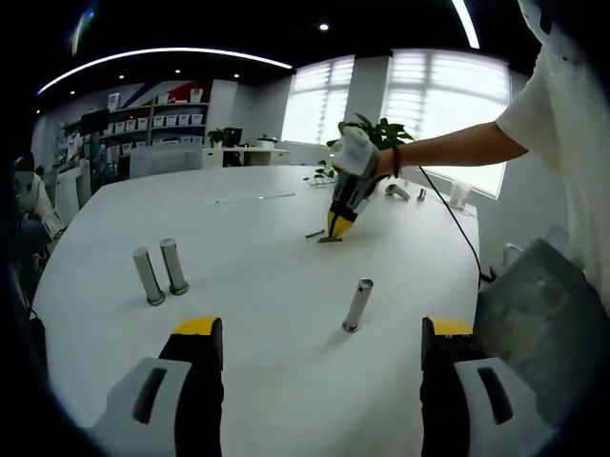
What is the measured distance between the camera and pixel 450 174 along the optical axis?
194.0 cm

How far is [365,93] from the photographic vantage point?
2401 mm

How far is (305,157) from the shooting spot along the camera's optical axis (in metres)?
3.523

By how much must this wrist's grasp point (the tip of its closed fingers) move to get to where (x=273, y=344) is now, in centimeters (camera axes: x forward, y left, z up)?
(4.9, 4.7, -4.6)

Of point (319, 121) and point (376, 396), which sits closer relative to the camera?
point (376, 396)

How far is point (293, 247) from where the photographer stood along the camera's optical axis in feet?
1.106

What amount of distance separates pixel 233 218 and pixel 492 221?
2.490 m

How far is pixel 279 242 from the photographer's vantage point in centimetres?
34.6

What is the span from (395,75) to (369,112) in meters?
0.725

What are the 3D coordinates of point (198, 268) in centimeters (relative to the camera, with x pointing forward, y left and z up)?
(23.9, 16.6, -4.9)

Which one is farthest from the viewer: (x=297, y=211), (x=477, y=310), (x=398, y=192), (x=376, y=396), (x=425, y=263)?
(x=398, y=192)

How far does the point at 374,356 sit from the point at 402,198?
886 mm

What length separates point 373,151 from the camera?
304 millimetres

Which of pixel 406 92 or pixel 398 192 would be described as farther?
pixel 406 92

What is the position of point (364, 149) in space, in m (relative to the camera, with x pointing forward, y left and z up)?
(0.292, -0.071, 0.129)

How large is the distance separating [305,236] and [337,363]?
25.3cm

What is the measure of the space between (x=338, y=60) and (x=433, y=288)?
391.8cm

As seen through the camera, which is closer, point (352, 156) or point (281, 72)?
point (352, 156)

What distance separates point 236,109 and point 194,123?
3.967 ft

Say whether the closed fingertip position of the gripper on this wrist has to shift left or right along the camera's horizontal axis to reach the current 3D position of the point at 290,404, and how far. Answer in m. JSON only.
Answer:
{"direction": "left", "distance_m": 0.026}

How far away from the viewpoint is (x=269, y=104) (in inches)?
162.35

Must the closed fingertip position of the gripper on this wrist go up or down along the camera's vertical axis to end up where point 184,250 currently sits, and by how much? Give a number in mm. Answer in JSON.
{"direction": "up", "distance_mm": 29}

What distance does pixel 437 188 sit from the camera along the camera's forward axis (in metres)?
2.039

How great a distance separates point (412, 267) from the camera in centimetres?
33.4

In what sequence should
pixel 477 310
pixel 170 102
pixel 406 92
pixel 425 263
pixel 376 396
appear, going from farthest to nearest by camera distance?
pixel 170 102, pixel 406 92, pixel 425 263, pixel 477 310, pixel 376 396

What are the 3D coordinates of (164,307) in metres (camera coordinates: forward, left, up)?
(0.164, 0.172, -0.083)

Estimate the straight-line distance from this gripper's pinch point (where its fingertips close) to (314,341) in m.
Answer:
0.077
